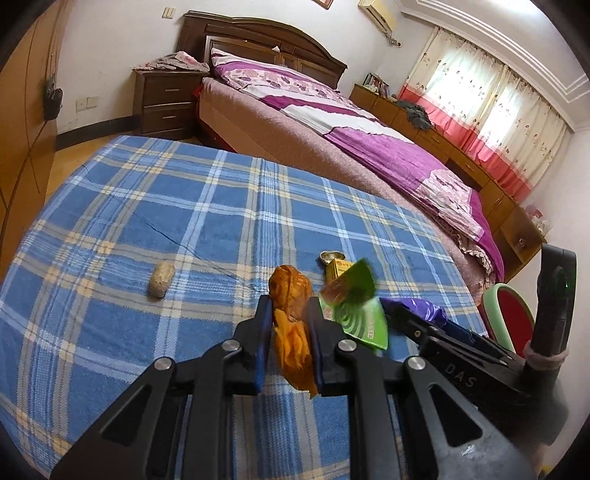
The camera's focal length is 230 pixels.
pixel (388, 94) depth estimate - 268.8 cm
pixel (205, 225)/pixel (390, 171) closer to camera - pixel (205, 225)
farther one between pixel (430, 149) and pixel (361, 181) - pixel (430, 149)
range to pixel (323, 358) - 7.0 cm
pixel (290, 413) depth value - 10.8 cm
